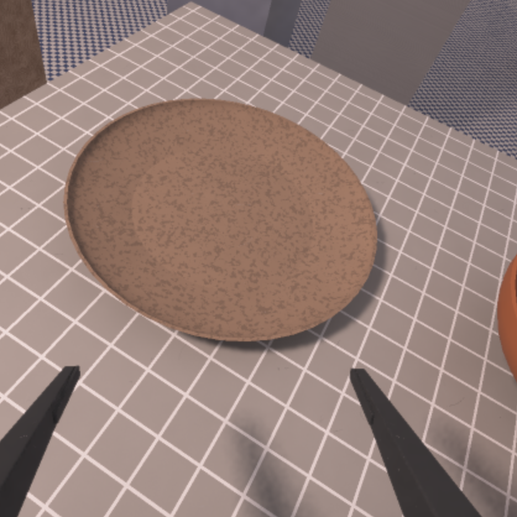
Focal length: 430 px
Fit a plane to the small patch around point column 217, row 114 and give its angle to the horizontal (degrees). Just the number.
25
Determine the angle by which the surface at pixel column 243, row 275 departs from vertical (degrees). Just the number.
90
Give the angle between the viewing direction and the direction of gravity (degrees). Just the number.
37
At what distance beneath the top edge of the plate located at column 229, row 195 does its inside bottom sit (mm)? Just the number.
18
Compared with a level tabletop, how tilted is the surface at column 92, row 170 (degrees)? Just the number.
24
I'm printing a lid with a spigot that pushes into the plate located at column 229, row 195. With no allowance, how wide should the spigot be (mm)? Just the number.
234
